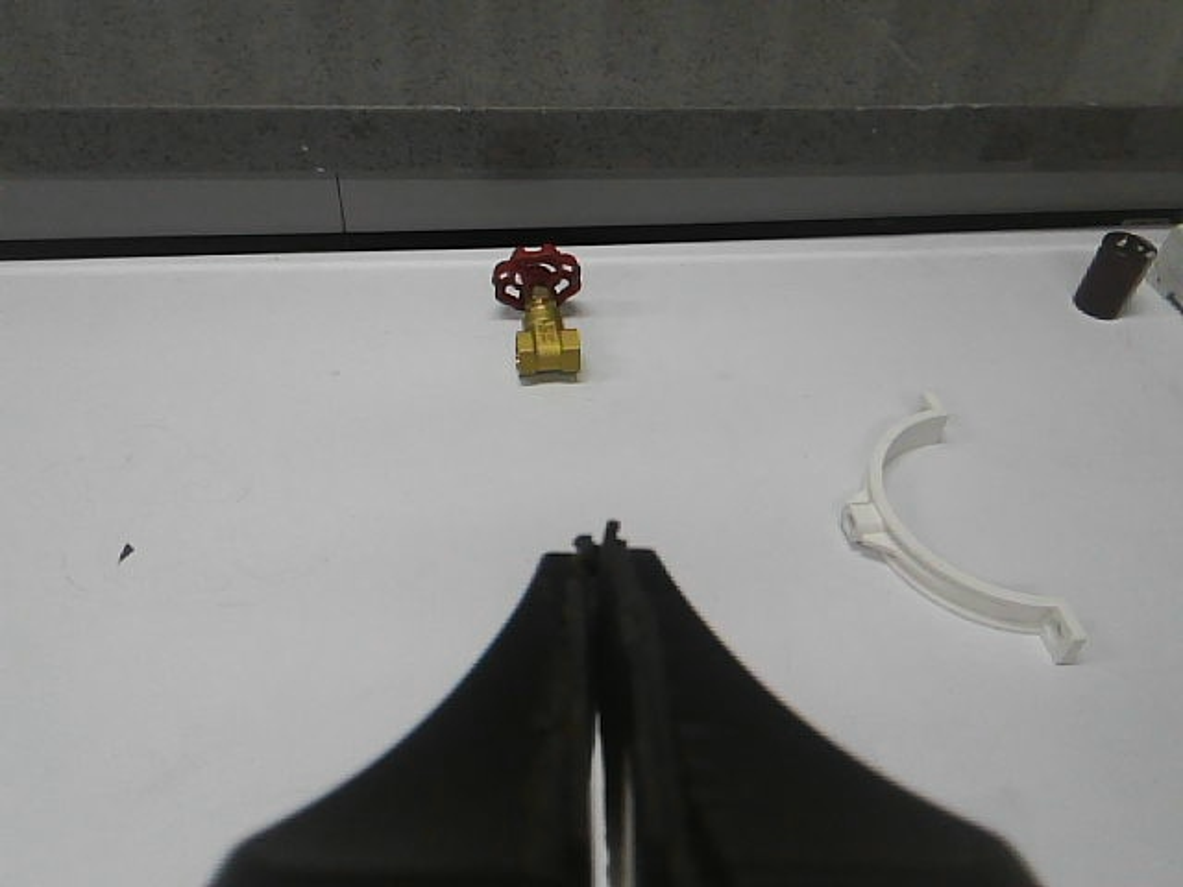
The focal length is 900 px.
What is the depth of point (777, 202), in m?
0.611
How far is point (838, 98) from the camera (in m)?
0.557
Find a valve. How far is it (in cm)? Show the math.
Location: (536, 278)
Opposite edges: (536, 248), (536, 374)
Span in pixels = 374 − 248 = 126 px
Real span ≈ 7.3 cm
Depth = focal length × real span / span in pixels = 900 × 7.3 / 126 = 52.1 cm
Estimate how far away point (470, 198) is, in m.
0.574
